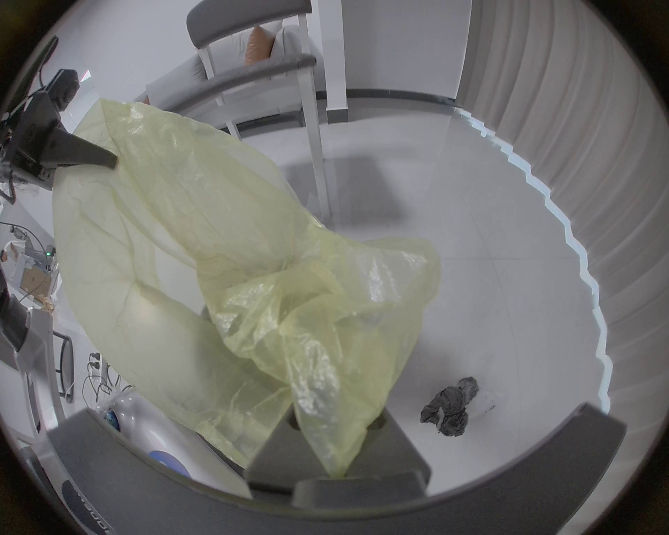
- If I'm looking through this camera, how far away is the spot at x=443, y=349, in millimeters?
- Roughly 369 millimeters from the viewpoint.
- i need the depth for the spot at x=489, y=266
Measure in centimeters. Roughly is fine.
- Estimated at 45 centimeters.
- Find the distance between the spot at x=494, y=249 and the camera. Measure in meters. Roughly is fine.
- That's 0.48 meters.
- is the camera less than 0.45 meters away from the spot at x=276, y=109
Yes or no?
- no
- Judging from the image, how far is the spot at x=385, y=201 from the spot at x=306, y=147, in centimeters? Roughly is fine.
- Close to 57 centimeters.
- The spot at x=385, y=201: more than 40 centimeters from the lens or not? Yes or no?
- yes
